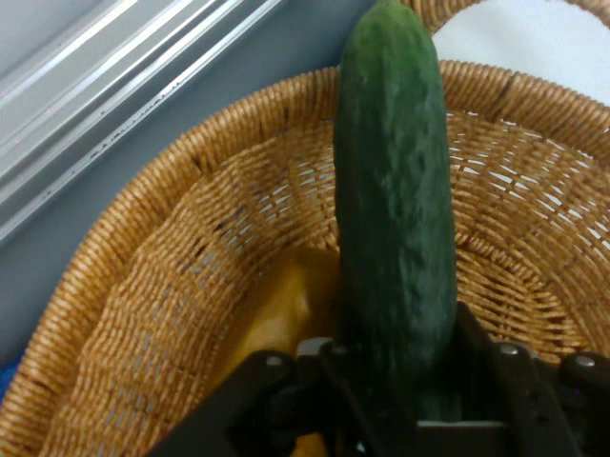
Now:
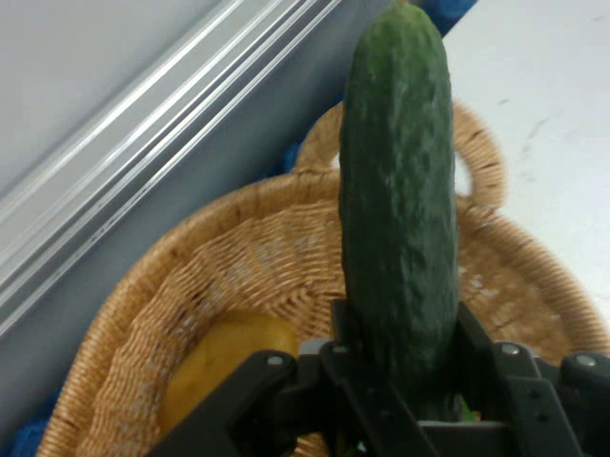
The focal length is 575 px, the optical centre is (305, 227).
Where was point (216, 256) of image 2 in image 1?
[251, 174]
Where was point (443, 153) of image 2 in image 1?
moved
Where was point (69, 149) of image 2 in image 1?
[65, 42]
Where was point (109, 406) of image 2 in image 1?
[99, 362]
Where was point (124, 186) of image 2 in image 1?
[131, 93]
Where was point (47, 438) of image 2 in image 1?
[7, 404]
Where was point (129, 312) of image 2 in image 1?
[132, 237]
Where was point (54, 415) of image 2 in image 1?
[20, 372]
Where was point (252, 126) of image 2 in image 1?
[285, 38]
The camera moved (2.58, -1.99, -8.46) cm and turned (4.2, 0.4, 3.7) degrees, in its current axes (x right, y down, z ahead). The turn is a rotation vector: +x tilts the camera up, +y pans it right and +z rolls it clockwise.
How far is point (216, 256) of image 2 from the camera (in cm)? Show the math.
Same point in image 1: (251, 174)
Lens distortion: small
With the camera's turn undone = (251, 174) rotated by (-4.2, -0.4, -3.7) degrees = (245, 220)
Parallax in y = 220 - 256 = -36 px
Pixels from centre = 220 - 227 = -7 px
Depth = (focal length · move down - pixels from centre · move ahead) / parallax = (575 · (-1.99) - (-7) · (-8.46)) / (-36) = (-1144.25 - 59.22) / (-36) = -1203.47 / (-36) = 33.4 cm
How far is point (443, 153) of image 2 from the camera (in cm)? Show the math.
Same point in image 1: it moved, so can't triangulate
Depth ≈ 14.8 cm
